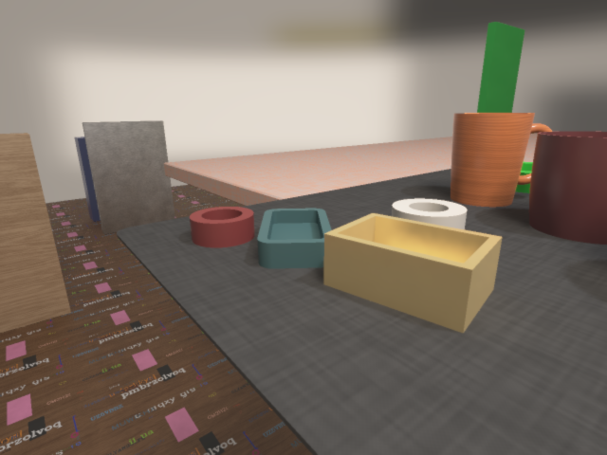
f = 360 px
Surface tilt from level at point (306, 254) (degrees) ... 90°
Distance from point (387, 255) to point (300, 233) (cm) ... 11 centimeters
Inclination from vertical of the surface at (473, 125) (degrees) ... 3°
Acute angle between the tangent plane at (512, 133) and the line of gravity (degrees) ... 3°
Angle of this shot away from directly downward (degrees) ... 72°
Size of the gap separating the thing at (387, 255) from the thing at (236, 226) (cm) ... 9 centimeters
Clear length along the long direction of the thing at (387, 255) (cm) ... 7 centimeters
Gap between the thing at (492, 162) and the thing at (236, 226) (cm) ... 23 centimeters
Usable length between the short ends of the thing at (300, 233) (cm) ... 7 centimeters
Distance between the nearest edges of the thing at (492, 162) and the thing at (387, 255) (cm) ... 19 centimeters
